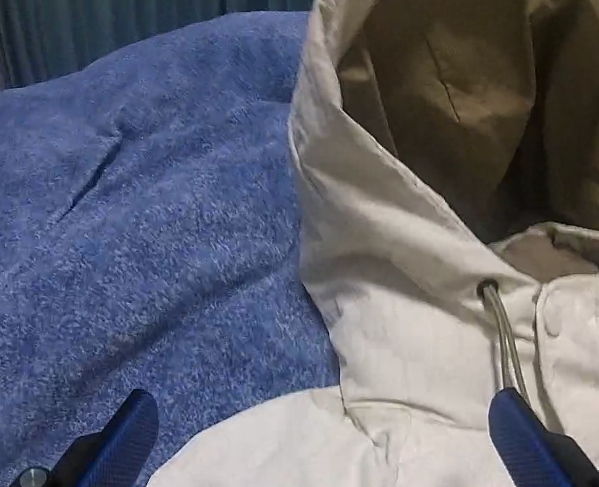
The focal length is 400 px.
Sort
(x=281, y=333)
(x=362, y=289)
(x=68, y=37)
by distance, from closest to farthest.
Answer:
(x=362, y=289) → (x=281, y=333) → (x=68, y=37)

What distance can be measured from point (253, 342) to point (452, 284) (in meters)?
0.126

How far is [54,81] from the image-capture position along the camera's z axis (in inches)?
22.12

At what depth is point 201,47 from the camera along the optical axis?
0.482m

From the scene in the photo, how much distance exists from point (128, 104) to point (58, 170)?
119mm

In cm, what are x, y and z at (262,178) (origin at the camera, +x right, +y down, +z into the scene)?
(-3.1, -5.4, 33.2)

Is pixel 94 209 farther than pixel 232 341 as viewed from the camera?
Yes

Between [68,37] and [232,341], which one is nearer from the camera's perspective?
[232,341]

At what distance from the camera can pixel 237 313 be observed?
259 mm

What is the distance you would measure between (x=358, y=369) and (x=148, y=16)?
194.2 centimetres

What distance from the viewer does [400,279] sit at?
7.95 inches

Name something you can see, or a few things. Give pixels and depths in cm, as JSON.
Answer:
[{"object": "tan-lined hood", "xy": [494, 115], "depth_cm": 20.4}, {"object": "blue blanket", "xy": [66, 246], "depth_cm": 27.7}]

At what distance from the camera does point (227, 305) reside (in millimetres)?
263

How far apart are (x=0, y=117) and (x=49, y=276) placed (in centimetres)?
42.4

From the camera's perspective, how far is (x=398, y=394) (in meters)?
0.179

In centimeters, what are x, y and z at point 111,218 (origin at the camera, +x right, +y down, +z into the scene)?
(-15.2, -2.3, 30.2)

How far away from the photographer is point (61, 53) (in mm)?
1566

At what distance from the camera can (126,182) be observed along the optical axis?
1.227 ft
